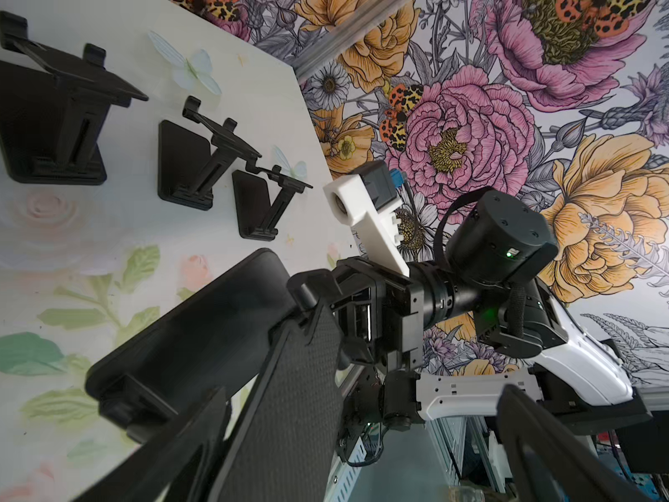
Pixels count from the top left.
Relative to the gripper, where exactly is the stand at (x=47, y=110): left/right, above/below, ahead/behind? Left: 332 mm, up: 71 mm, forward: 257 mm
